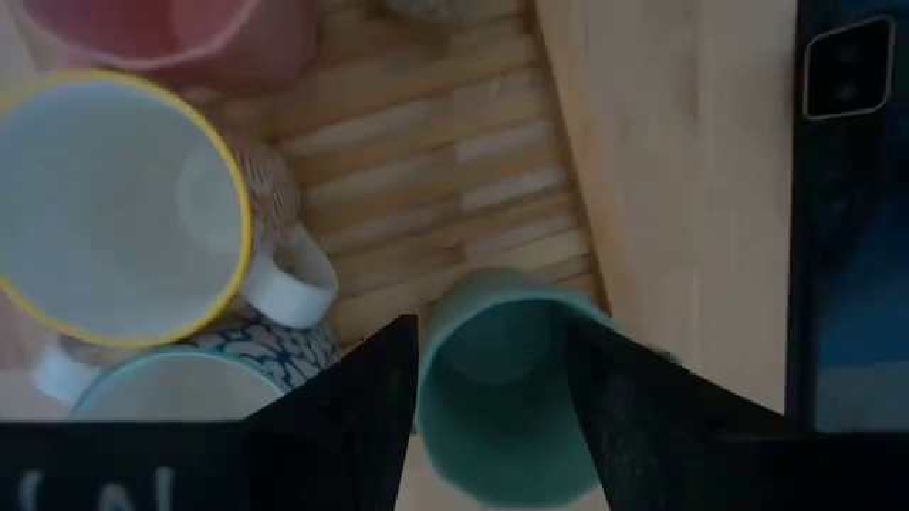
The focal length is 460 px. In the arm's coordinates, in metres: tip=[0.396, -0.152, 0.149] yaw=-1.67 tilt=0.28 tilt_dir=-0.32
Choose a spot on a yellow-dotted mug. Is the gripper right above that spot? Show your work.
Yellow-dotted mug: at (149, 199)
Where the gripper would land: (475, 298)
Error right in the image: about -0.145 m
Error up in the image: about 0.040 m
Image right, in the arm's axes = (cos(yaw), sin(yaw)) = (cos(-1.67), sin(-1.67)) = (-0.099, -0.995)
Image up, in the arm's axes = (-sin(yaw), cos(yaw)) = (0.995, -0.099)
Move = error right * image right + error up * image up = -0.145 * (-0.099, -0.995) + 0.040 * (0.995, -0.099) = (0.054, 0.140) m
Goal = tip + move = (0.396, -0.152) + (0.054, 0.140) = (0.450, -0.012) m
Distance to move = sqrt(0.054^2 + 0.140^2) = 0.150 m
Lined up (within 0.02 m)? 0.150 >= 0.02, so no
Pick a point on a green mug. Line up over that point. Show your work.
Green mug: at (497, 419)
Where the gripper would land: (475, 298)
Error right in the image: about 0.017 m
Error up in the image: about -0.072 m
Image right, in the arm's axes = (cos(yaw), sin(yaw)) = (cos(-1.67), sin(-1.67)) = (-0.099, -0.995)
Image up, in the arm's axes = (-sin(yaw), cos(yaw)) = (0.995, -0.099)
Move = error right * image right + error up * image up = 0.017 * (-0.099, -0.995) + (-0.072) * (0.995, -0.099) = (-0.073, -0.010) m
Goal = tip + move = (0.396, -0.152) + (-0.073, -0.010) = (0.323, -0.162) m
Distance to move = sqrt((-0.073)^2 + (-0.010)^2) = 0.074 m
Lined up already (within 0.02 m)? 0.074 >= 0.02, so no
